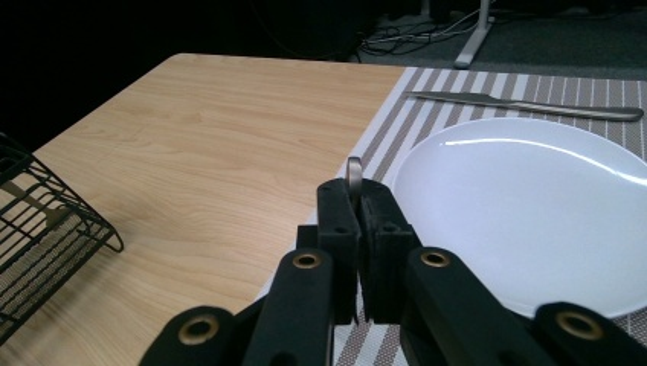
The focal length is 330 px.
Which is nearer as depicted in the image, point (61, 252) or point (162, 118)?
point (61, 252)

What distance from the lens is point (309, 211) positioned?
0.319 metres

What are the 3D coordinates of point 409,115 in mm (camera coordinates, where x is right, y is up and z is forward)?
(102, 79, 389)

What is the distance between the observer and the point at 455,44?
5.840 ft

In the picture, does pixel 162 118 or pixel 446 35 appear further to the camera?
pixel 446 35

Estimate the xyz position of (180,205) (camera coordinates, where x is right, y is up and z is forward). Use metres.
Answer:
(-0.155, -0.025, 0.362)

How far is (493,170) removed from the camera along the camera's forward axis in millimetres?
303

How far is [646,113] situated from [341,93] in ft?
1.050

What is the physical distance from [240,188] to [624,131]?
1.248 feet

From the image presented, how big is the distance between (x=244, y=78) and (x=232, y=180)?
236mm

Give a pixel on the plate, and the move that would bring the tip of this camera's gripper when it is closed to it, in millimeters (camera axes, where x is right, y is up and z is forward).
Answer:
[527, 206], offset (160, -13, 160)

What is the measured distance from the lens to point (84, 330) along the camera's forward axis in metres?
0.279

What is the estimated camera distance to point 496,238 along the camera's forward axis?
258mm

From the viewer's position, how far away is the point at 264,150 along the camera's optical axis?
39.8cm

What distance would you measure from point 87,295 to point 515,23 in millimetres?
2215

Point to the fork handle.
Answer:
[353, 173]

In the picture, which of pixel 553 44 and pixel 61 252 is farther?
pixel 553 44

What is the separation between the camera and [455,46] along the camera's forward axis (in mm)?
1772

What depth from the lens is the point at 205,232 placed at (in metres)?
0.327
